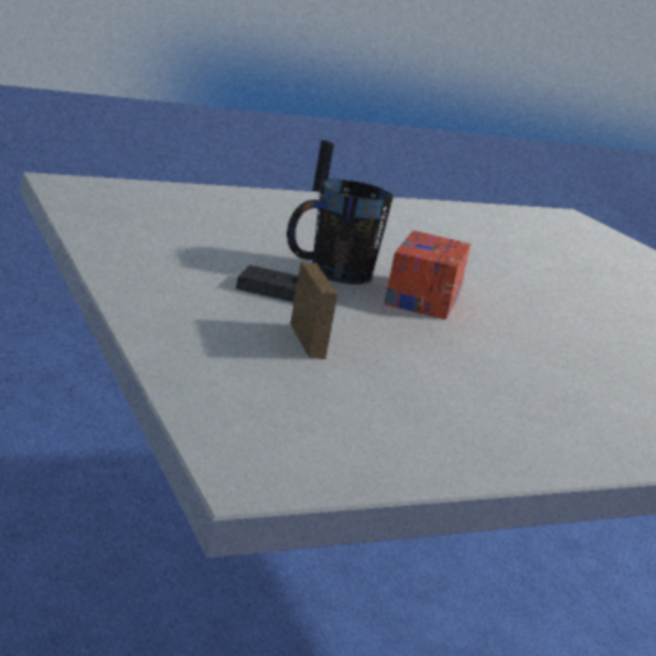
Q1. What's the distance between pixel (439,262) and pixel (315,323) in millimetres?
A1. 206 mm

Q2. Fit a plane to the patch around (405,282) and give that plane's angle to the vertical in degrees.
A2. 0 deg

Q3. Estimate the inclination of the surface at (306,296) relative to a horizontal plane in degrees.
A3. 90 deg

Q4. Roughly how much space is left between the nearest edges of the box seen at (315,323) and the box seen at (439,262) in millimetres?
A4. 125 mm

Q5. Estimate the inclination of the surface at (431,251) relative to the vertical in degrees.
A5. 89 deg

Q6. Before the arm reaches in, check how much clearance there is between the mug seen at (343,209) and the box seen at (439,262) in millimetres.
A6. 25 mm

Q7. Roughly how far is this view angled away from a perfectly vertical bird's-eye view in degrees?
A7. 70 deg

